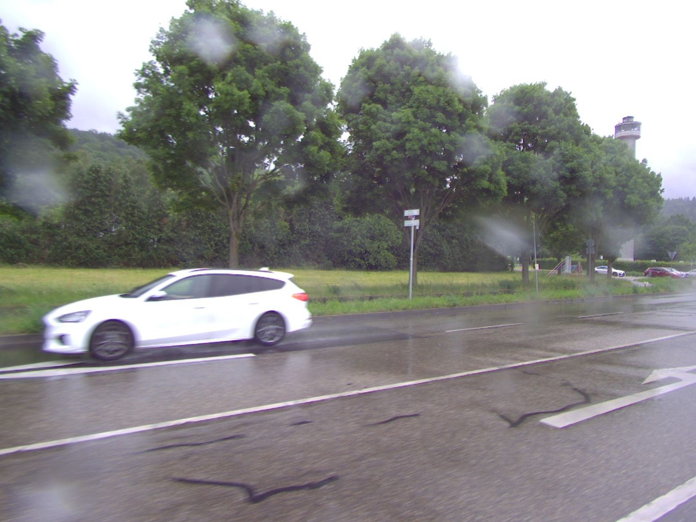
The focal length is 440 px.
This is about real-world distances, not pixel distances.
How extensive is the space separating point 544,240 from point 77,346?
201ft

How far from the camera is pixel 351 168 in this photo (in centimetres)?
2002

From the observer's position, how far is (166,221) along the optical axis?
45057mm

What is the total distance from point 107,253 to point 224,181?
27.3m

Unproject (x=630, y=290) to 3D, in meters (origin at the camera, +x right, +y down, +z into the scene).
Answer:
(15.45, 1.58, 23.70)

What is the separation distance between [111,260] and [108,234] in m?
2.35

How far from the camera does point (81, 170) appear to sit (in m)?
40.9

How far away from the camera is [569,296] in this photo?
2005 cm

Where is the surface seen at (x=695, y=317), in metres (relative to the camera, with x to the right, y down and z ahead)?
(11.00, 1.71, 13.65)

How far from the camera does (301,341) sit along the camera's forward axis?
880 centimetres

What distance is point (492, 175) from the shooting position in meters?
21.6

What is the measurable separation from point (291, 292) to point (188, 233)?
3920cm

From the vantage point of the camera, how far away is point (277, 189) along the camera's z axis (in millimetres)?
18208

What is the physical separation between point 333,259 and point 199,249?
15.7 meters

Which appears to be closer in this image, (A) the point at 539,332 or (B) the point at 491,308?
(A) the point at 539,332

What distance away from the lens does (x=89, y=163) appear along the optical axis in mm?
41403

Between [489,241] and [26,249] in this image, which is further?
[489,241]

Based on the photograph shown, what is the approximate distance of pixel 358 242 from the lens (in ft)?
180

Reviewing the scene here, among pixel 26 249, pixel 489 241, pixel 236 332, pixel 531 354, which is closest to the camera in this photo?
pixel 531 354

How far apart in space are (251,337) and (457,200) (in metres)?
17.0

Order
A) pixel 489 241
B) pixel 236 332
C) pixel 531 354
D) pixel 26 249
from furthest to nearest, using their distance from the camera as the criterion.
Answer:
pixel 489 241 → pixel 26 249 → pixel 236 332 → pixel 531 354

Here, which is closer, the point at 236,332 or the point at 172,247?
the point at 236,332

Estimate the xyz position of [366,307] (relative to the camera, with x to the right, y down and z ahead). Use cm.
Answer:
(57, 139, 1357)
